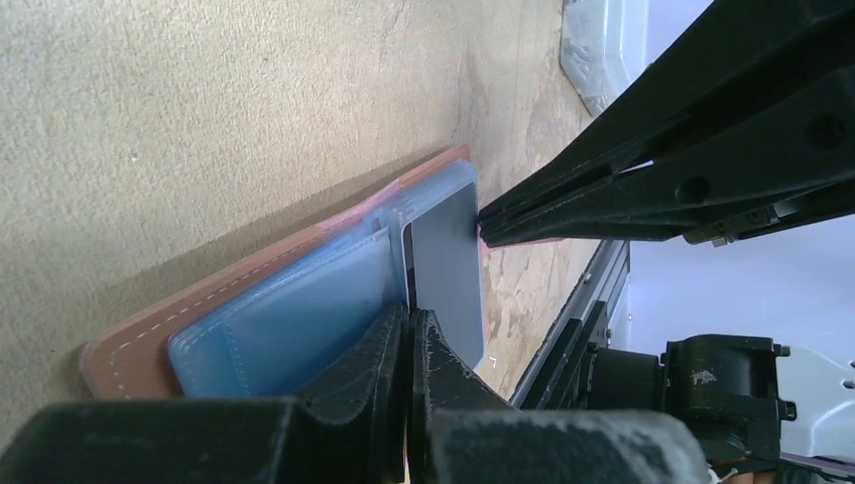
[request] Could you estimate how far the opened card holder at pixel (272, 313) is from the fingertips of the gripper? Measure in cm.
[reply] 5.3 centimeters
